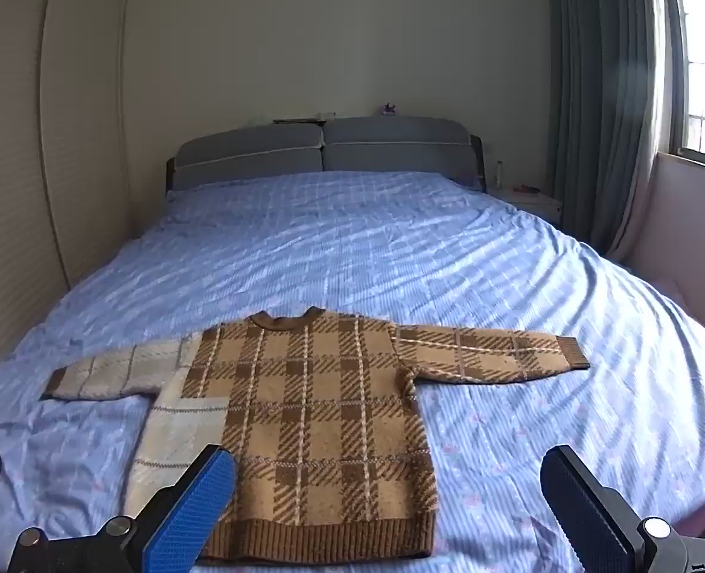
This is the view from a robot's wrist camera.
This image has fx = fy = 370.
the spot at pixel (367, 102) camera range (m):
2.167
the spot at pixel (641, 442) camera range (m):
0.358
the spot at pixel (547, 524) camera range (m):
0.290
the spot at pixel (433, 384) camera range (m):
0.505
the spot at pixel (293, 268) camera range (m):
0.889
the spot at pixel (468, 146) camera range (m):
2.067
